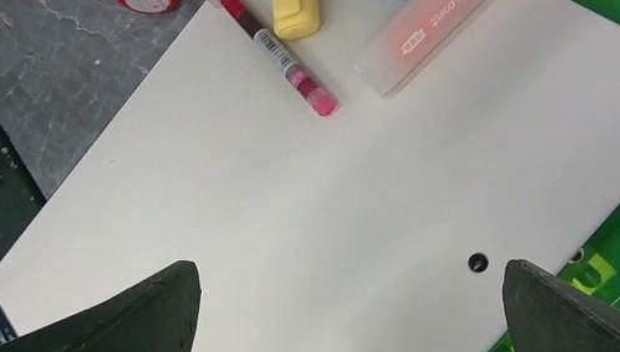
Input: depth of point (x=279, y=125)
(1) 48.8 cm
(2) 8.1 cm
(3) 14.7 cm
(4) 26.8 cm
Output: 4
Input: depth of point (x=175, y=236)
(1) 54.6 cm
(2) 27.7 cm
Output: 2
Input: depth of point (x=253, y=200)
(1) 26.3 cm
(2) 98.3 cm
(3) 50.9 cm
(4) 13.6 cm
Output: 1
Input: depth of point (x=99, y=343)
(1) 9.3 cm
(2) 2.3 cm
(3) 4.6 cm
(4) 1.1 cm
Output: 1
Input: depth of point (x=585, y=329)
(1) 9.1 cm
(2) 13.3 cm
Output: 1
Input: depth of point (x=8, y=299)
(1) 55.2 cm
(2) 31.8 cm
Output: 2
